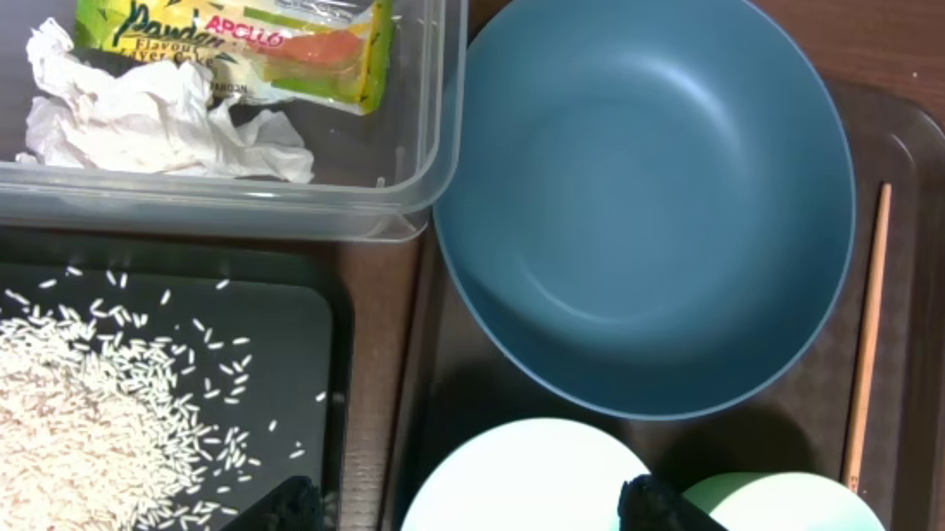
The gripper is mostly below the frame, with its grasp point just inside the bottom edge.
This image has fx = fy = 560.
To line the gripper up with the tissue at (131, 123), it should move 12.9 cm left and 4.2 cm up.
From the viewpoint of this photo, the black tray at (469, 392) is 27.3 cm away.
The approach-axis offset between the TCP and the tissue at (131, 123) is 15.3 cm.
